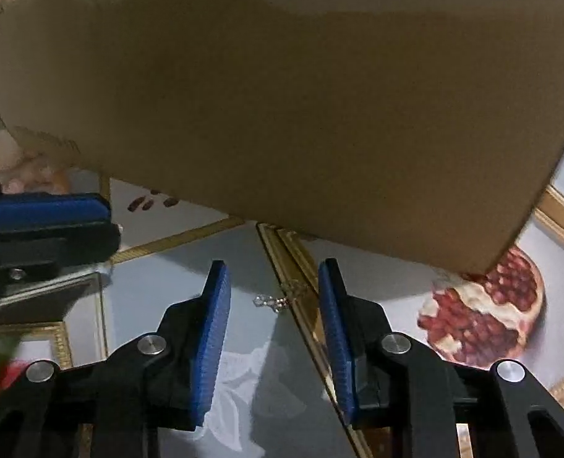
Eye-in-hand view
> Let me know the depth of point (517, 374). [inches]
2.6
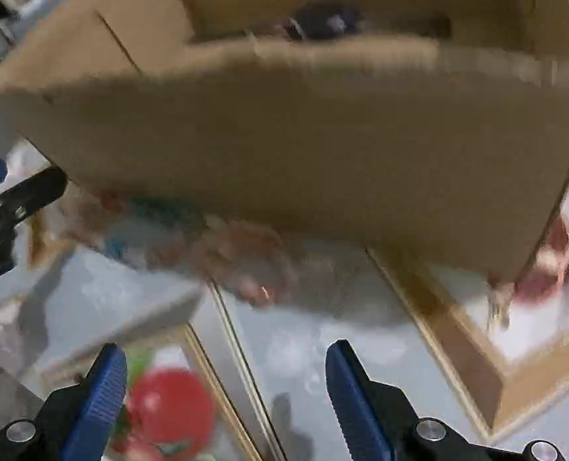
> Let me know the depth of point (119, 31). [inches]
10.7
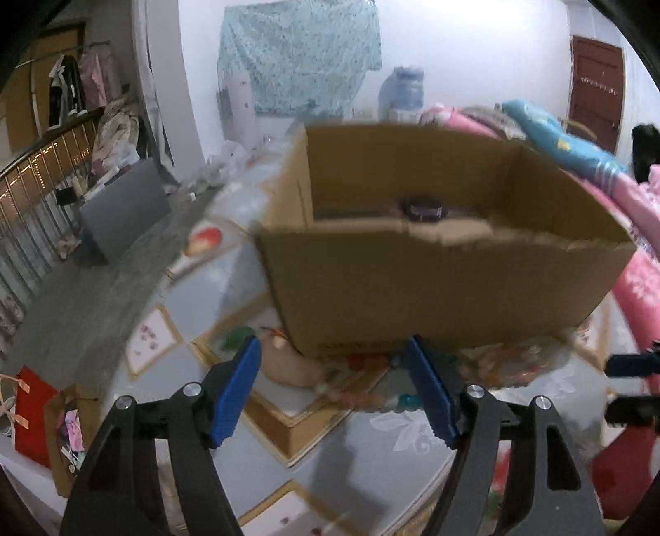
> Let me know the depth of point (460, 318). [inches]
5.4
